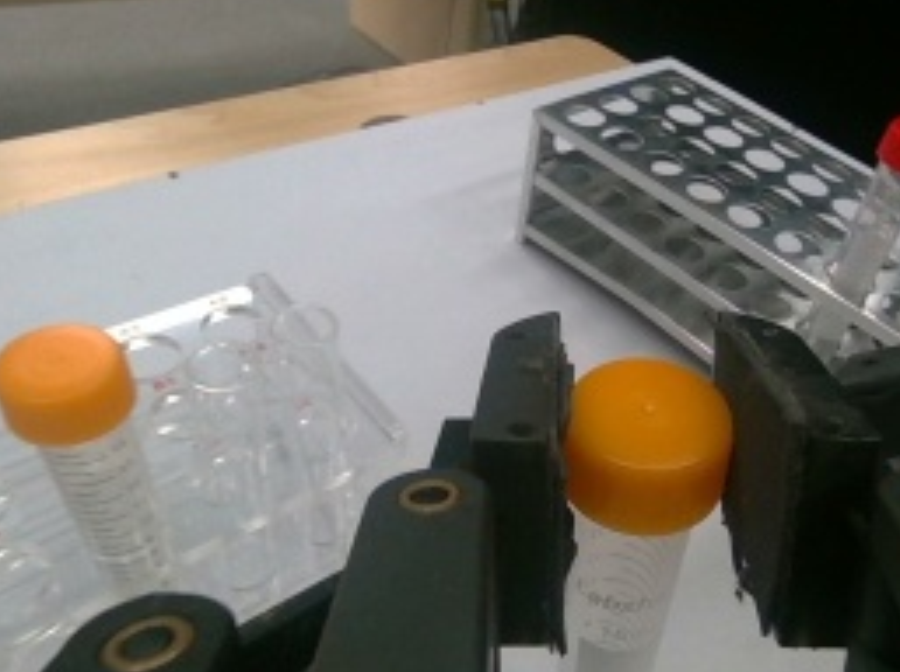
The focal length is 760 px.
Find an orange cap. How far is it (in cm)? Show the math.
Location: (649, 414)
Opposite edges: (647, 362), (647, 533)
Size in the image = 533 - 362 = 171 px
Physical size ≈ 2.2 cm
Distance from the camera = focal length · physical size / size in the image = 760 · 2.2 / 171 = 9.8 cm
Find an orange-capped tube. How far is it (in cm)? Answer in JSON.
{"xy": [61, 376], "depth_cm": 12.9}
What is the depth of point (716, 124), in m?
0.361
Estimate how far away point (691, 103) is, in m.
0.374
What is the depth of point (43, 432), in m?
0.130
